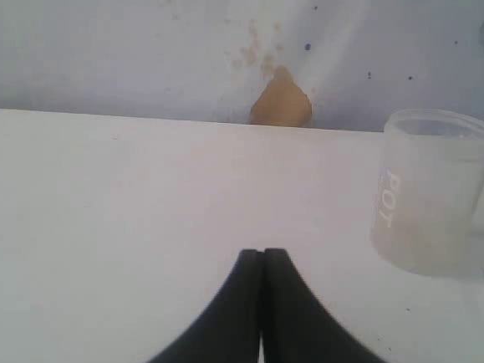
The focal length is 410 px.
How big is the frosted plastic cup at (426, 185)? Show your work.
Physical size ≈ 15.5 cm
Edge pixels: (401, 267), (450, 112)
Size in pixels = √((450 - 401)² + (267 - 112)²) = 163 px
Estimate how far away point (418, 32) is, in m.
0.606
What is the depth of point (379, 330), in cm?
33.9
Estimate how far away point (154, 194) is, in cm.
48.1
